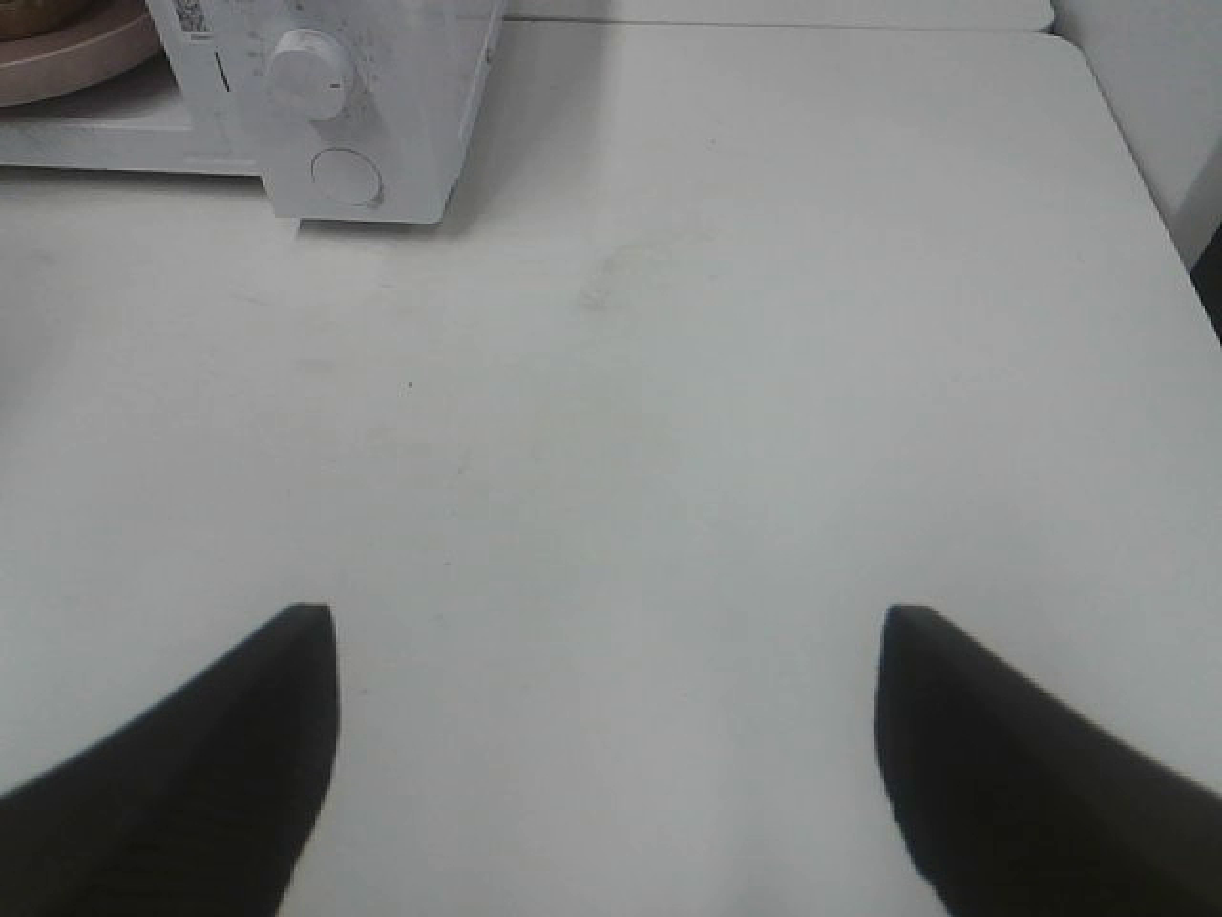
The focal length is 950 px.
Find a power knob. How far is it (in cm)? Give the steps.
Pixel: (312, 75)
Edges: (293, 110), (329, 37)
Apparent size = sqrt((329 - 293)**2 + (110 - 37)**2) = 81 px
True size ~ 3.8 cm
Distance from the camera = focal length * true size / apparent size = 950 * 3.8 / 81 = 44.6 cm
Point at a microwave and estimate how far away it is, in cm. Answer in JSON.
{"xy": [346, 104], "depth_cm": 45.7}
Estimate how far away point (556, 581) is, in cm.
37.8
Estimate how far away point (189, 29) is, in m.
0.43
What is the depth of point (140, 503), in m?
0.41
